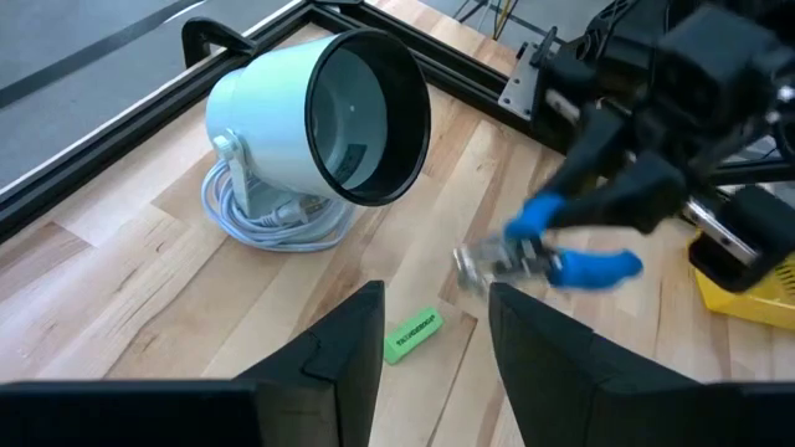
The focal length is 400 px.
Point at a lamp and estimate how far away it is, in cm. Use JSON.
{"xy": [275, 113], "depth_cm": 23.4}
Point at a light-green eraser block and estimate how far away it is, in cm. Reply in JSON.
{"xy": [424, 323], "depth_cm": 34.9}
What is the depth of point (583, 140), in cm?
26.3
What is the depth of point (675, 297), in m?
0.450
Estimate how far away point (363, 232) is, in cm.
39.3
